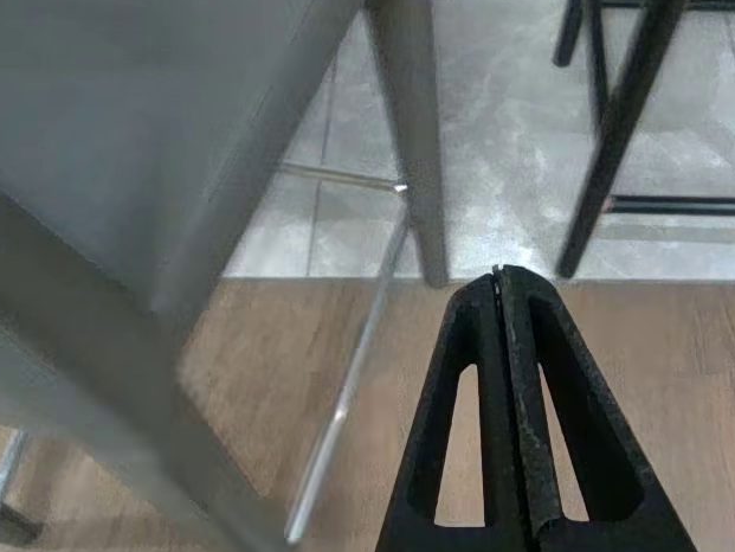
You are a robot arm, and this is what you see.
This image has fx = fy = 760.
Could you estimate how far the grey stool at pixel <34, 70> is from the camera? Approx. 39.7 cm
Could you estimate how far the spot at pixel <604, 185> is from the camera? Approx. 81.8 cm
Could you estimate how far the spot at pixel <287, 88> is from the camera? Approx. 38.6 cm
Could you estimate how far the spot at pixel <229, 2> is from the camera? Approx. 40.6 cm
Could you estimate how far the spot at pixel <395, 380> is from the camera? Approx. 90.8 cm
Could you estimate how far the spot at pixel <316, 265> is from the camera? Approx. 100.7 cm
